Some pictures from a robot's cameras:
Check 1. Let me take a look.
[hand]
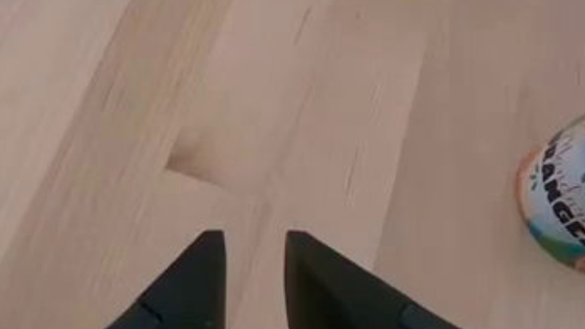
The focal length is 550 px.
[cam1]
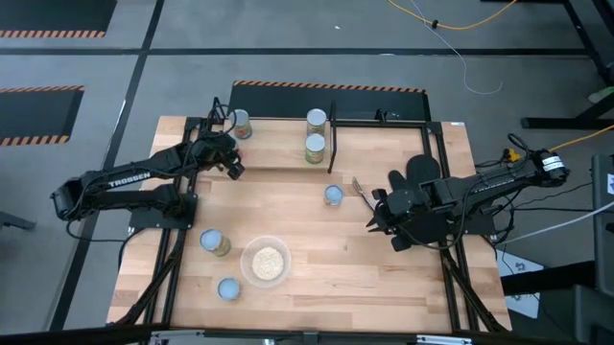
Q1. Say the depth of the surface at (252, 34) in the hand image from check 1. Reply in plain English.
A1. Looks like 25.9 cm.

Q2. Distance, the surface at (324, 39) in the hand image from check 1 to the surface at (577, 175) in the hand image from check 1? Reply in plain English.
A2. Estimated: 11.9 cm.

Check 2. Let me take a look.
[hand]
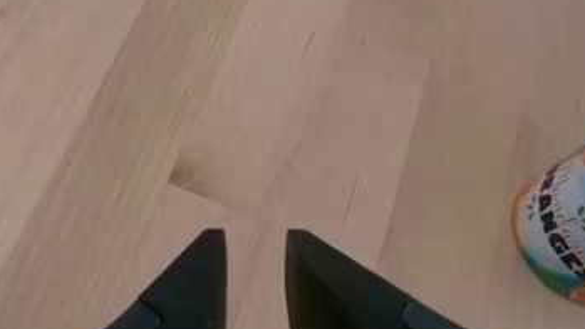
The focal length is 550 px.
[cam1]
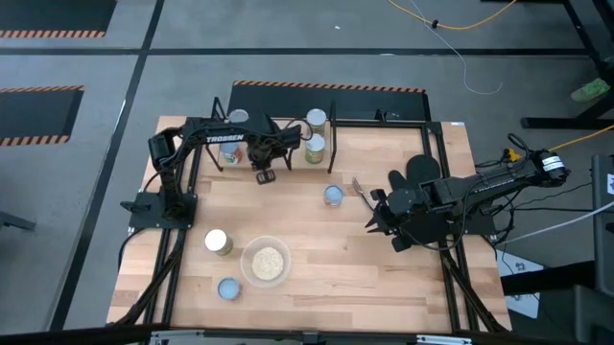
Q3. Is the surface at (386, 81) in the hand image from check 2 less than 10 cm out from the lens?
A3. no

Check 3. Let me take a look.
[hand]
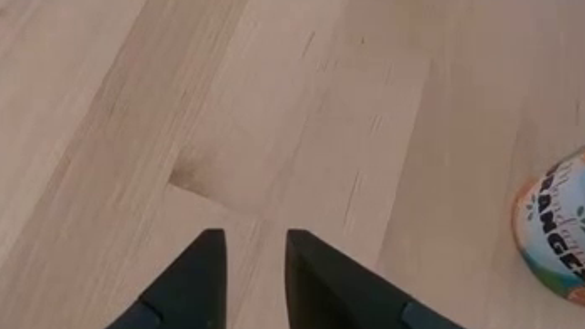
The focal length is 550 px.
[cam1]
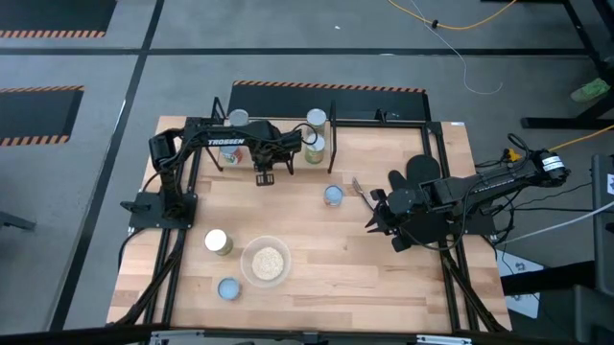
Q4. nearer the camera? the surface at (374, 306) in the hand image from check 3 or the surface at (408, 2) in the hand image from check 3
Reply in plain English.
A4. The surface at (374, 306) in the hand image from check 3, by the look of it.

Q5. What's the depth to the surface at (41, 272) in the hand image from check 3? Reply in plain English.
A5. That's 20.4 cm.

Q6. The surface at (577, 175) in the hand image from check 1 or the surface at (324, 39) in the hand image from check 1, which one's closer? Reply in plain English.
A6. the surface at (577, 175) in the hand image from check 1

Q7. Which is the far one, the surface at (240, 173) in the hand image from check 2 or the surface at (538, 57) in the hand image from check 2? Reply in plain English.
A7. The surface at (538, 57) in the hand image from check 2.

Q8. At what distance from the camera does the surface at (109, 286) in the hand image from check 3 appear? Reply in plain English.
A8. 20.8 cm.

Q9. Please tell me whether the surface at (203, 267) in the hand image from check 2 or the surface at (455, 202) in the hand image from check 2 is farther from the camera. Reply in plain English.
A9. I'd go with the surface at (455, 202) in the hand image from check 2.

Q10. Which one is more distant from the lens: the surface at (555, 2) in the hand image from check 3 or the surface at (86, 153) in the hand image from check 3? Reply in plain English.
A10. The surface at (555, 2) in the hand image from check 3, I'd say.

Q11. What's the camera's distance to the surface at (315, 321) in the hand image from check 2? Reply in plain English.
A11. About 8.9 cm from the camera.

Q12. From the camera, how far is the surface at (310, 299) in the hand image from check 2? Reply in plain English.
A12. Maybe 9.0 cm.

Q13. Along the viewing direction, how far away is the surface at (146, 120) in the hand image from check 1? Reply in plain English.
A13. I'd say 23.4 cm.

